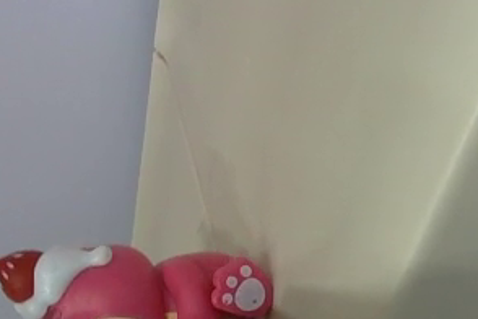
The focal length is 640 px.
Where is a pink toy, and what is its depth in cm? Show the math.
Position in the image: (109, 310)
Endpoints: (24, 317), (270, 307)
Span in pixels = √((270 − 24)² + (317 − 307)²) = 246 px
Physical span ≈ 6.1 cm
Depth = focal length × physical span / span in pixels = 640 × 6.1 / 246 = 15.9 cm
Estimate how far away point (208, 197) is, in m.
0.222
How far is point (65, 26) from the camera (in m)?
0.443
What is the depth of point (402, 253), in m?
0.104
